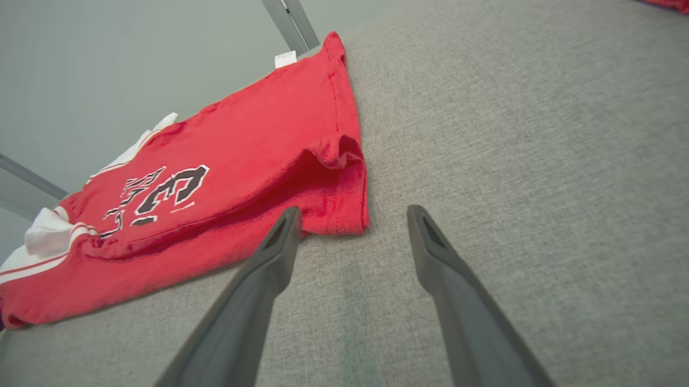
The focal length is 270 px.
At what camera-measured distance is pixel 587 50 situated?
0.147m

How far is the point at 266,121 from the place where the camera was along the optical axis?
0.822 ft

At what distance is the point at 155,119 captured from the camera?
0.757m

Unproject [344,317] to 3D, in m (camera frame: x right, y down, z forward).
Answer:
(0.000, 0.058, 0.121)

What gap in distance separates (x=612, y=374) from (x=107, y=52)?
3.089 feet

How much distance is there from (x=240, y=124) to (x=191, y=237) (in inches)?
5.18

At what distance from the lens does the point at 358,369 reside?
0.353ft

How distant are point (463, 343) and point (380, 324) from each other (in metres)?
0.058

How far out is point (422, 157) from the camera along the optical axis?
0.495 ft

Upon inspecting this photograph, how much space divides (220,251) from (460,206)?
5.55 inches

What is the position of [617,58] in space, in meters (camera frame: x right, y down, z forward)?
(0.147, -0.072, 0.136)

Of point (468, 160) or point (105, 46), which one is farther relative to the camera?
point (105, 46)

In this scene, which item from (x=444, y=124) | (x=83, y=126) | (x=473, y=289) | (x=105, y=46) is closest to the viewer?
(x=473, y=289)

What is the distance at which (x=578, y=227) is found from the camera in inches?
4.02

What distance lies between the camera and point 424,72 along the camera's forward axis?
0.196 metres

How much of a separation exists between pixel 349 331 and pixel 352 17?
2.302 ft

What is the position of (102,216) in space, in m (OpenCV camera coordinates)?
(-0.261, 0.027, 0.278)

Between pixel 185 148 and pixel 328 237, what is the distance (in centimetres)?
23.4

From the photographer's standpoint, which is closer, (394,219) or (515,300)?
(515,300)

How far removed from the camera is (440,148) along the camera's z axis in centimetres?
14.9

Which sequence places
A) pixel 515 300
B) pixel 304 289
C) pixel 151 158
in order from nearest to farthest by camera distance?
pixel 515 300
pixel 304 289
pixel 151 158

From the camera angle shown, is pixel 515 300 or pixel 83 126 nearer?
pixel 515 300

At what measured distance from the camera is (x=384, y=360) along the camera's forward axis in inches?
4.16
